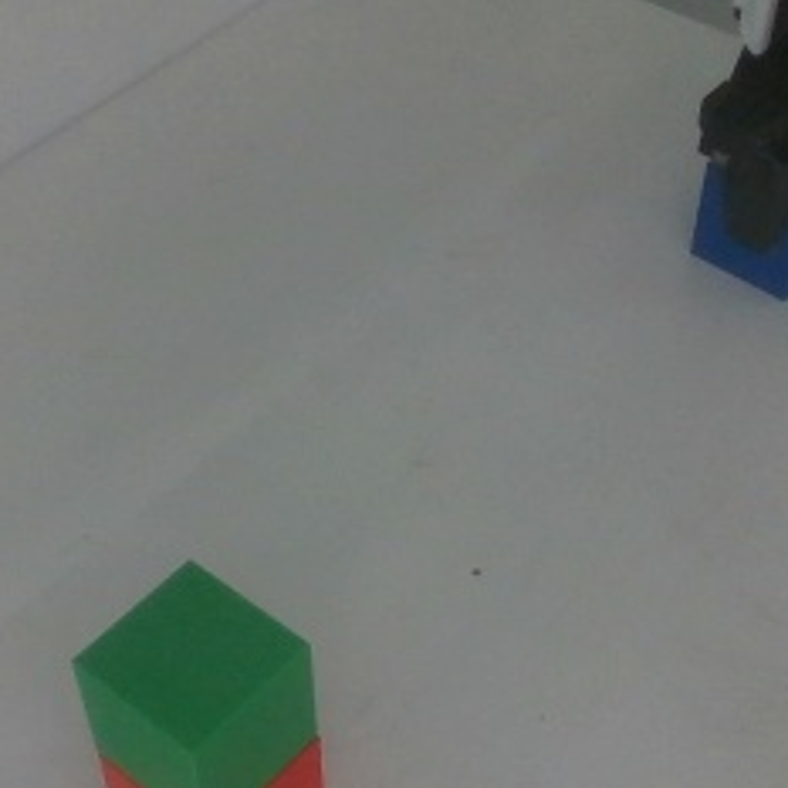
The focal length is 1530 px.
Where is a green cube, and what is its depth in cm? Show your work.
Position in the image: (197, 674)
Edge pixels: (122, 616), (275, 769)
Apparent size = √((275 - 122)² + (769 - 616)²) = 216 px
True size ≈ 6.7 cm
Distance from the camera = focal length × true size / apparent size = 1530 × 6.7 / 216 = 47.5 cm
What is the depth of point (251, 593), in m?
0.619
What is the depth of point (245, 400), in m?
0.695
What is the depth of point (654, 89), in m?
0.813
